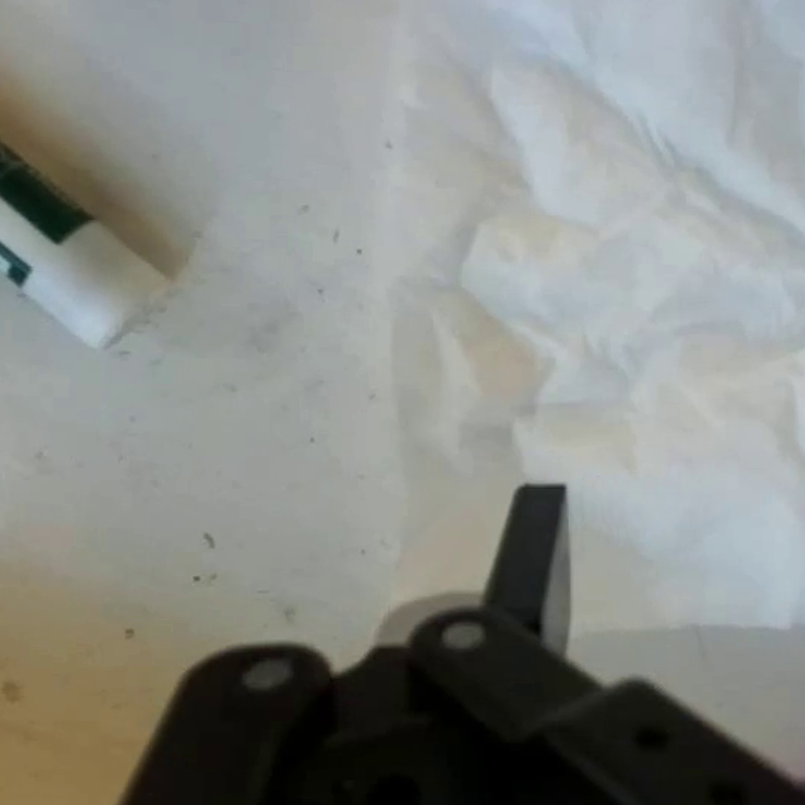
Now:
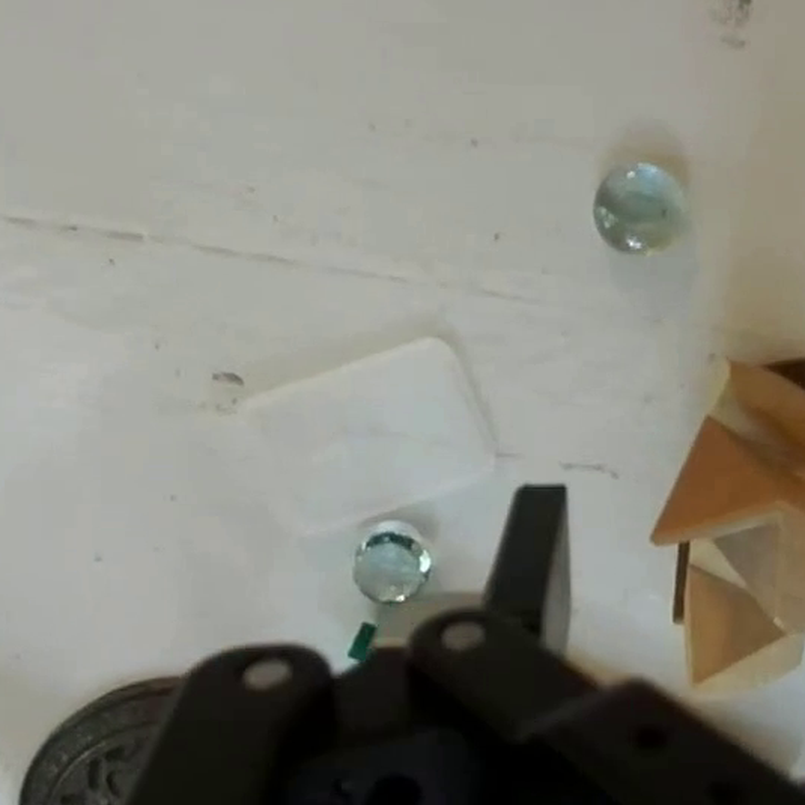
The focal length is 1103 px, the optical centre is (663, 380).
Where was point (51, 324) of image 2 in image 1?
out of view
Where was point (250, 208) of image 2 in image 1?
out of view
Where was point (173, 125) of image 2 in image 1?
out of view
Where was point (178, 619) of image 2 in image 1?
out of view
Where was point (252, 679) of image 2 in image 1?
on the gripper
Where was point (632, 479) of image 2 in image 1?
out of view
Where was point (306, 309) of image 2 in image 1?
out of view
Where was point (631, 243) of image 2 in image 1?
out of view
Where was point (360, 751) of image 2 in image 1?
on the gripper
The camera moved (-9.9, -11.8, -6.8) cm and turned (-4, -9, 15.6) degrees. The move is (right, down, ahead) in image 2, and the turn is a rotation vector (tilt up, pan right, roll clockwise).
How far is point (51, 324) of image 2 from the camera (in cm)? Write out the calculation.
Same point in image 1: out of view, so can't triangulate
Estimated depth ~ 24.7 cm
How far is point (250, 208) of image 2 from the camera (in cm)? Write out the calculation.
Same point in image 1: out of view, so can't triangulate
Estimated depth ~ 24.0 cm
